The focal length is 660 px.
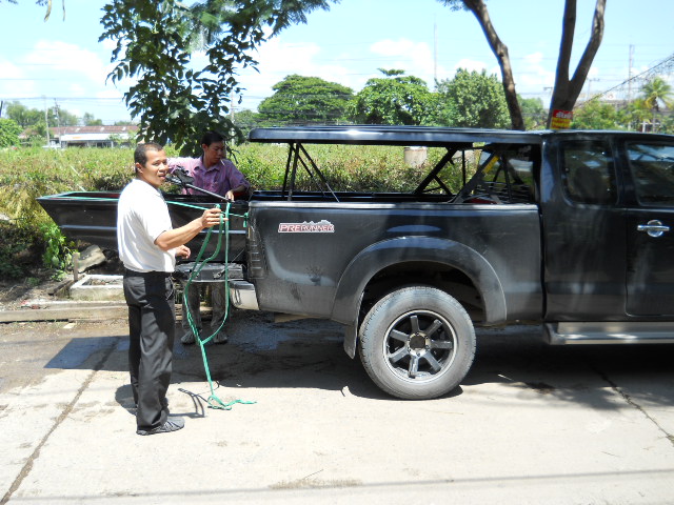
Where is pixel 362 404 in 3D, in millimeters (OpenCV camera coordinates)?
(187, 1103, 4770)

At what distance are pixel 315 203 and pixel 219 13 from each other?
3674 mm

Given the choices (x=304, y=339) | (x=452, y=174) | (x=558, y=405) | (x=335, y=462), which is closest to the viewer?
(x=335, y=462)

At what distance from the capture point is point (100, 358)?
5742mm

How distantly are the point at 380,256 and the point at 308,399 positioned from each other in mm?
1205

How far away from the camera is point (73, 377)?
208 inches

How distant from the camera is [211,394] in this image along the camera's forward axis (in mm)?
4926

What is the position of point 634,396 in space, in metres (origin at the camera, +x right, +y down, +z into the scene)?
(2.22, 1.07, 4.91)

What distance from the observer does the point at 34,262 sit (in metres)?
8.31

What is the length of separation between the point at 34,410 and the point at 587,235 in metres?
4.14

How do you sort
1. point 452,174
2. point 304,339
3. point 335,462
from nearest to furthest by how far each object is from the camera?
point 335,462
point 304,339
point 452,174

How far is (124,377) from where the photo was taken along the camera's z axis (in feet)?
17.5

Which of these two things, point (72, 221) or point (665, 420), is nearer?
point (665, 420)

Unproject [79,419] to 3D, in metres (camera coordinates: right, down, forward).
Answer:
(-1.75, 1.14, 4.48)

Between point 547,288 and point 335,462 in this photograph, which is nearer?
point 335,462

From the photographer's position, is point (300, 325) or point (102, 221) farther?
point (300, 325)

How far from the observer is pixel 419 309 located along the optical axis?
4.73 meters

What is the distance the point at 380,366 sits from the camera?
471 cm

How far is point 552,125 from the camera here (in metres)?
8.57

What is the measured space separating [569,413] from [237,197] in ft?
11.2

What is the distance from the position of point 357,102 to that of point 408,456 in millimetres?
56921

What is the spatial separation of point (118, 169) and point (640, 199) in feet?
30.9

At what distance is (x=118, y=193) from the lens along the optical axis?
6160 mm
